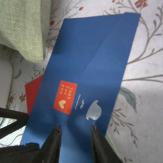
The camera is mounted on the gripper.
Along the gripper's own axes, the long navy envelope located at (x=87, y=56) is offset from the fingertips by 15mm to the right, 60mm up and 59mm forward.
